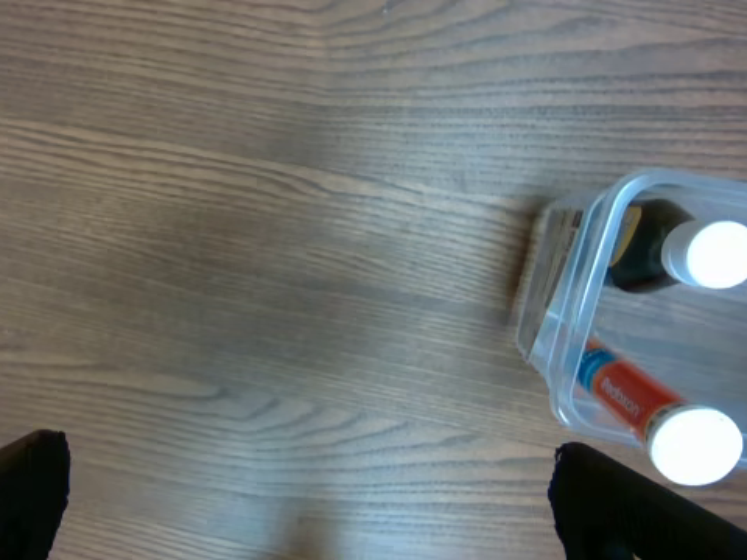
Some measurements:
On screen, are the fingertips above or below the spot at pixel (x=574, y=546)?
above
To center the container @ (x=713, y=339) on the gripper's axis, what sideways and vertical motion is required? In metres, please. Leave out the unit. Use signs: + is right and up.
0.27, -0.11
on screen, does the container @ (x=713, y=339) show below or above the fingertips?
above
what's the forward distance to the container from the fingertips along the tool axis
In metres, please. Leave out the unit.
0.22
